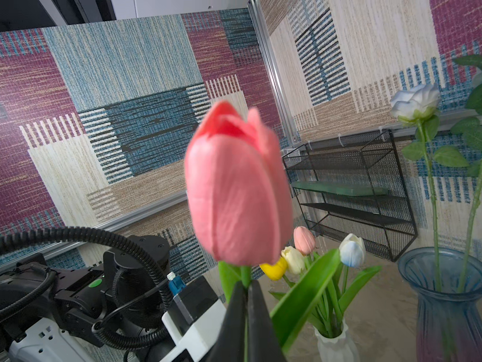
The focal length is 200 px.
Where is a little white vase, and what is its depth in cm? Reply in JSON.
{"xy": [334, 344], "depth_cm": 29.9}
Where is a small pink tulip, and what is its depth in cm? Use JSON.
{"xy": [304, 240], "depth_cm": 31.7}
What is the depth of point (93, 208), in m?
0.616
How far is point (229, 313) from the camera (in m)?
0.073
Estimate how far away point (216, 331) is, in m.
0.166
